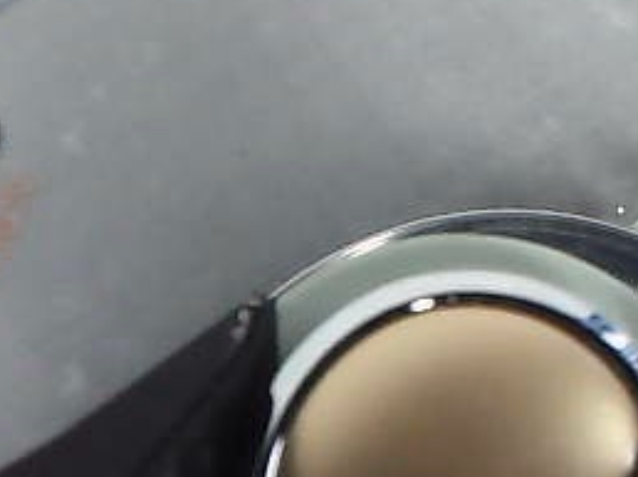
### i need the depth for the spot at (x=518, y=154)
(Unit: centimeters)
~52.3 centimeters

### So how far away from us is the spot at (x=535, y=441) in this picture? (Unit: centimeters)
~10.3 centimeters

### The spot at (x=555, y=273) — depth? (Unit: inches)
~4.5 inches

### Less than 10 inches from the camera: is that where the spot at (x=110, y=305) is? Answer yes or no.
no

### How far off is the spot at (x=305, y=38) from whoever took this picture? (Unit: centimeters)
~55.7 centimeters

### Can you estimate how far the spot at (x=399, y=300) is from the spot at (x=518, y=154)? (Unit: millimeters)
~424 millimeters

